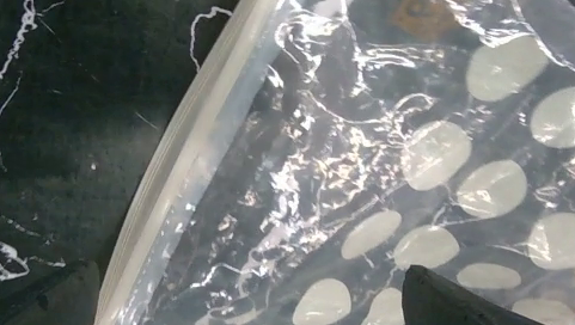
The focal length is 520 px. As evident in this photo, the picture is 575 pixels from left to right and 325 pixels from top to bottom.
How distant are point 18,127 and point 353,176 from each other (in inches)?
4.88

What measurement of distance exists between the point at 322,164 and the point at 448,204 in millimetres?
68

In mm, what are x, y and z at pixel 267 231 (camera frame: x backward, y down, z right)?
(-211, 28, -8)

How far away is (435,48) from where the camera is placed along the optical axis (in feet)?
0.641

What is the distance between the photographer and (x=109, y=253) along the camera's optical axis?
191mm

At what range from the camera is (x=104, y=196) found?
0.590ft

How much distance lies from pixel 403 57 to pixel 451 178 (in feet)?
0.206

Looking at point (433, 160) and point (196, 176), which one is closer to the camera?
point (196, 176)

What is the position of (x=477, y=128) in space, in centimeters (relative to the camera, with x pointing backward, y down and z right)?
(-21.8, -1.3, 7.7)

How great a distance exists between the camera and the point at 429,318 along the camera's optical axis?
0.126 m

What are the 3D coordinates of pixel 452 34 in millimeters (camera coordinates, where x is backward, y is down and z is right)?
(-195, -46, 59)

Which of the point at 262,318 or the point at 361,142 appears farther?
the point at 262,318

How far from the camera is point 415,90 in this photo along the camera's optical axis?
0.659ft

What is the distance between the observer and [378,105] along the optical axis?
0.199m

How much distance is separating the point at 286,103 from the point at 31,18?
0.279 feet

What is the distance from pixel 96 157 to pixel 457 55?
0.444 feet

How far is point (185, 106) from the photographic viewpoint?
0.174m

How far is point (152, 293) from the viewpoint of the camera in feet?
0.679

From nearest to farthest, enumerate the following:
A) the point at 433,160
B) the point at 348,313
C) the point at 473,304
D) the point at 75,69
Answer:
1. the point at 473,304
2. the point at 75,69
3. the point at 433,160
4. the point at 348,313

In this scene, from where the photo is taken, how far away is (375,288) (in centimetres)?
24.8

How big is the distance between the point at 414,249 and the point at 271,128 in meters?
0.099

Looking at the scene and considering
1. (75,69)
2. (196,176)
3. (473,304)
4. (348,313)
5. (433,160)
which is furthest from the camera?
(348,313)

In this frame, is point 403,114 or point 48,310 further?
point 403,114
